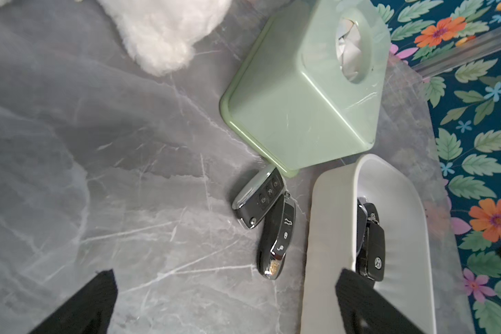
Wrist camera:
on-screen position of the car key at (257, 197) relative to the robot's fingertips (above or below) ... above
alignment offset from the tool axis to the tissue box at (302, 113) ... 60 mm right / 27 mm up
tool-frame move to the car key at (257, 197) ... 24 mm right / 49 mm down / 116 mm forward
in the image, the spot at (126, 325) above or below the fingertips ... below
